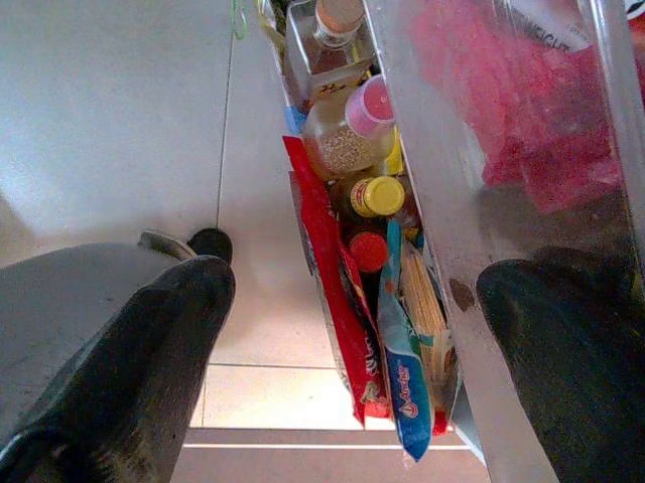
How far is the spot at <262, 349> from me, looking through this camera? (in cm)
About 66.3cm.
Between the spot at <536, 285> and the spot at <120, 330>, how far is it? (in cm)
approx 7.4cm
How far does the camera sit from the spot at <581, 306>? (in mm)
The depth is 69mm.
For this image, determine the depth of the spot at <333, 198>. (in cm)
41.2cm or so.
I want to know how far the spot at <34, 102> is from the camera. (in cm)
Depth: 56.2cm.
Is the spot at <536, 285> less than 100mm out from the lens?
Yes
